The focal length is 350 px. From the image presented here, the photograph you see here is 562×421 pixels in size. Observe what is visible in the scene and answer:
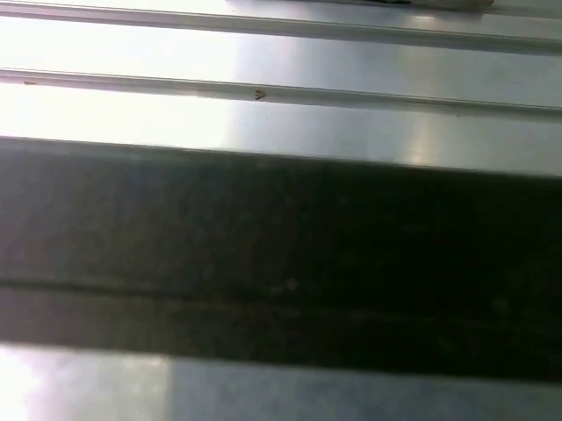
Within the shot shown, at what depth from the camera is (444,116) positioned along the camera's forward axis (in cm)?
20.2

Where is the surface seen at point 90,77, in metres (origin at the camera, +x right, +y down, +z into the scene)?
(-0.110, -0.080, 0.201)

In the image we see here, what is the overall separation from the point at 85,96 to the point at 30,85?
3.4 centimetres

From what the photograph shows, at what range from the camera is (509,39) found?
20.4 centimetres

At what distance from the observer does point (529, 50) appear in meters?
0.21

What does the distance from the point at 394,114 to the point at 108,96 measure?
16.7 centimetres

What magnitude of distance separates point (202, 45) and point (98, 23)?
0.06 m

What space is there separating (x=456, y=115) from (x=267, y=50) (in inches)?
4.61

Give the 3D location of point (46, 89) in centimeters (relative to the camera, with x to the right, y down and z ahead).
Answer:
(-13.5, -7.3, 20.1)

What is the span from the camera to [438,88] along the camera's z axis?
0.20 metres

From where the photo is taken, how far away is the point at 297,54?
20.4 centimetres

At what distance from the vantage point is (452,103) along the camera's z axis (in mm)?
203

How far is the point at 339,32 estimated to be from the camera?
0.20 meters

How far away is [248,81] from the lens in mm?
203

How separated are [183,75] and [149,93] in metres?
0.02

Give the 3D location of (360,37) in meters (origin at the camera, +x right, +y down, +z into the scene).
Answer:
(0.048, -0.105, 0.205)

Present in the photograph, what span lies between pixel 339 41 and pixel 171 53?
99mm

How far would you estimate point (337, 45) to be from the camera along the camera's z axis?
0.20 m
